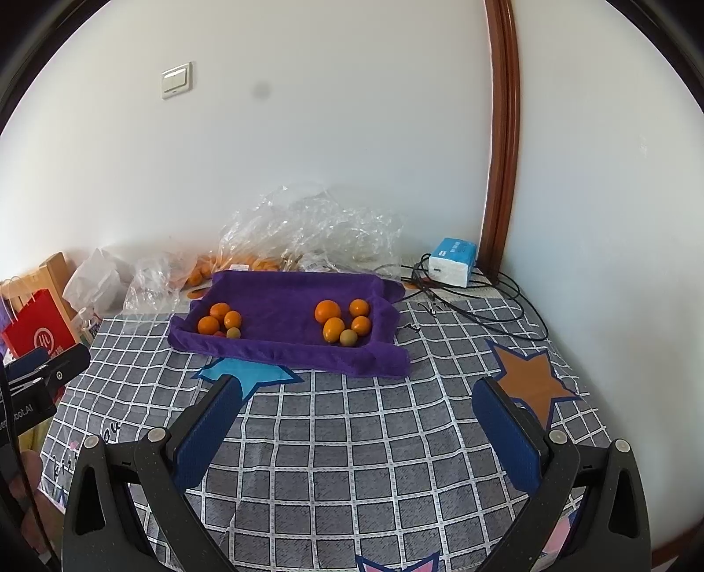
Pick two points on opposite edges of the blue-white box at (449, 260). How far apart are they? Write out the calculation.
Actual span ≈ 9.5 cm
Opposite edges: (430, 255), (473, 267)
Apparent span = √((473 - 430)² + (267 - 255)²) = 45 px
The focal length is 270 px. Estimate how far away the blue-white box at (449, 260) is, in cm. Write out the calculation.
Depth = focal length × actual span / apparent span = 270 × 9.5 / 45 = 57.0 cm
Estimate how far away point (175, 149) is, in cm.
49.1
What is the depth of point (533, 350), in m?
0.397
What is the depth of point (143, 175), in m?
0.505
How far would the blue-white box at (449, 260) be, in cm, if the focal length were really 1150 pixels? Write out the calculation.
Depth = focal length × actual span / apparent span = 1150 × 9.5 / 45 = 242.8 cm
